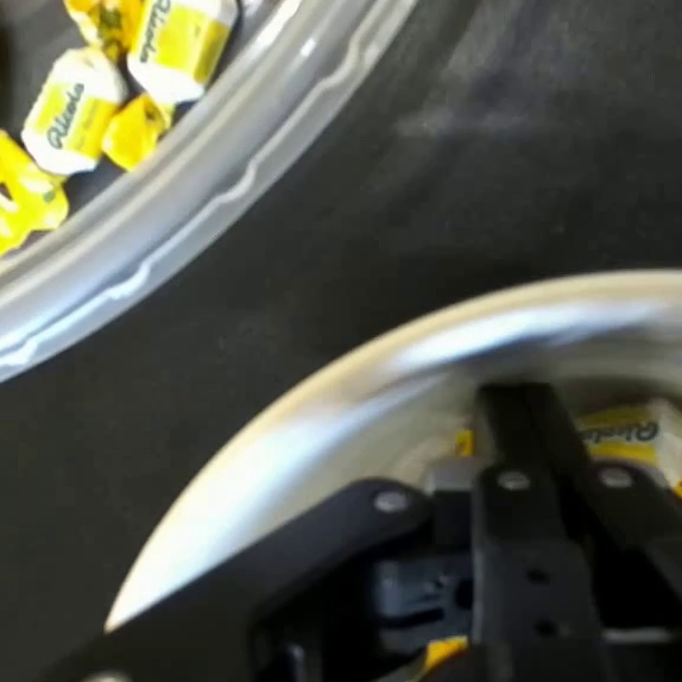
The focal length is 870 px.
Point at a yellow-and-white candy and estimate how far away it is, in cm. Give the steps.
Position in the image: (188, 17)
Edge pixels: (141, 17), (222, 51)
Size in pixels = √((222 − 141)² + (51 − 17)²) = 88 px
True size ≈ 1.6 cm
Depth = focal length × true size / size in pixels = 870 × 1.6 / 88 = 15.8 cm
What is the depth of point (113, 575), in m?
0.212
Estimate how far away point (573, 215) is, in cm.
18.4
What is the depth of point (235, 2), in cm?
17.4
